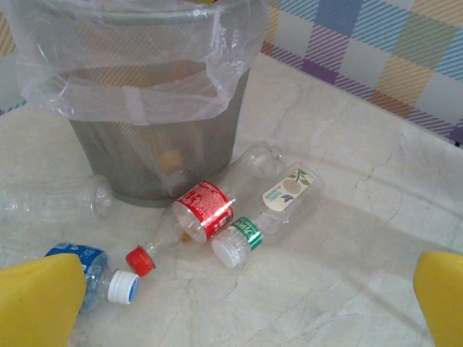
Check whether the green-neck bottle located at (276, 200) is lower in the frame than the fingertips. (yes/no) no
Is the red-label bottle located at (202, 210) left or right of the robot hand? left
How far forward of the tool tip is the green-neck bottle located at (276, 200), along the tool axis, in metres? 0.268 metres
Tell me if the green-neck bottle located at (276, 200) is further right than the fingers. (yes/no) yes
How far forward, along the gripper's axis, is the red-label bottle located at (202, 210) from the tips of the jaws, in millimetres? 244 millimetres
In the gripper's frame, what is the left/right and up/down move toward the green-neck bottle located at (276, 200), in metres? 0.037 metres to the right; 0.165 metres down
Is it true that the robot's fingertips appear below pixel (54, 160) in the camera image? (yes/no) yes
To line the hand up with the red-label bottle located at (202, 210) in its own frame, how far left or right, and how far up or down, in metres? 0.051 metres to the left; 0.164 metres down
